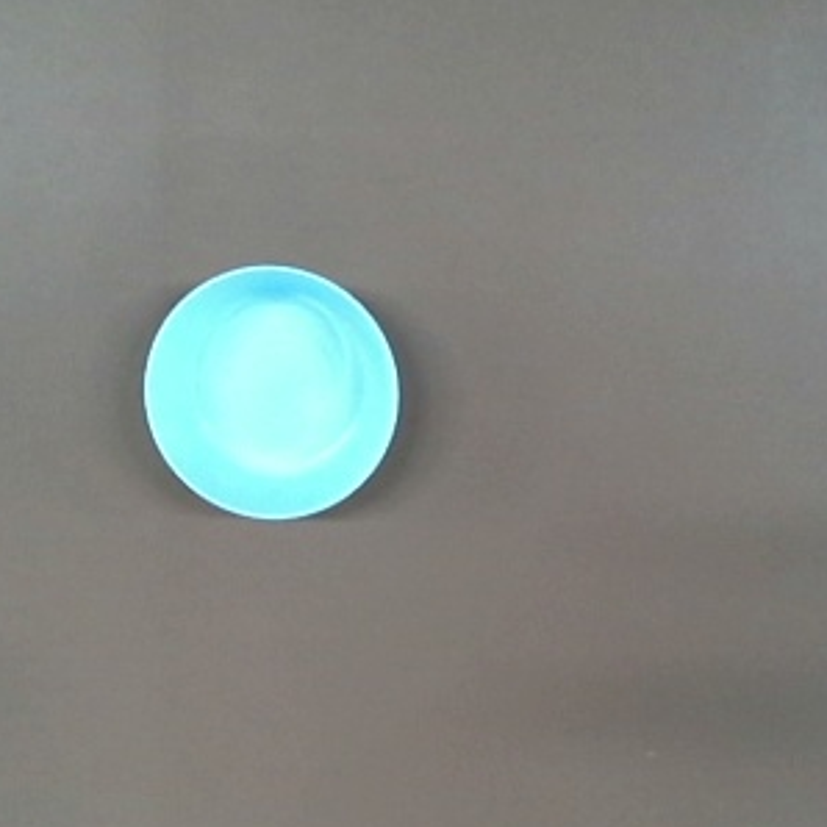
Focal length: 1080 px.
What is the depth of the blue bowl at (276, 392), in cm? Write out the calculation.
True size ~ 12.4 cm
Opposite edges: (142, 394), (401, 394)
Size in the image = 401 - 142 = 259 px
Distance = focal length * true size / size in the image = 1080 * 12.4 / 259 = 51.7 cm
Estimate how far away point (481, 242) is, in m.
0.533
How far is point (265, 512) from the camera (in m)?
0.537
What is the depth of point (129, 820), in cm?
60.9
